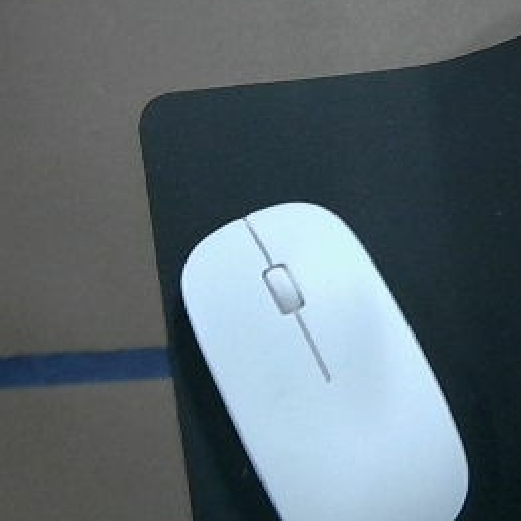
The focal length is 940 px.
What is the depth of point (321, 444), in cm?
27.0
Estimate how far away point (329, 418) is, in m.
0.272
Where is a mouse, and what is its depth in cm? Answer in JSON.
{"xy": [321, 374], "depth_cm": 27.4}
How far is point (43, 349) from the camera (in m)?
0.283
